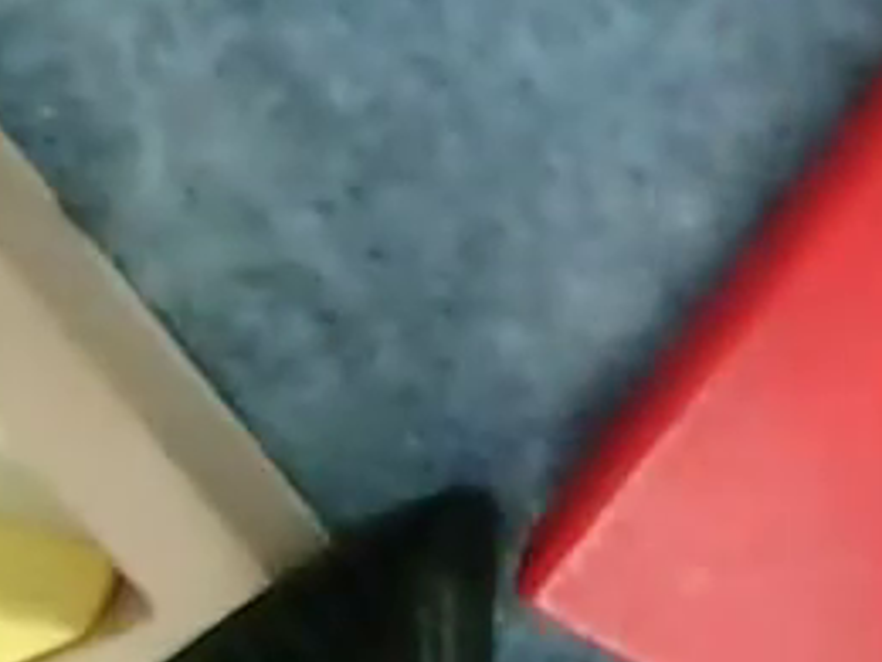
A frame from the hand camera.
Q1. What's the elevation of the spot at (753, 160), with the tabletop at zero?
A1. Its height is 0.0 in.

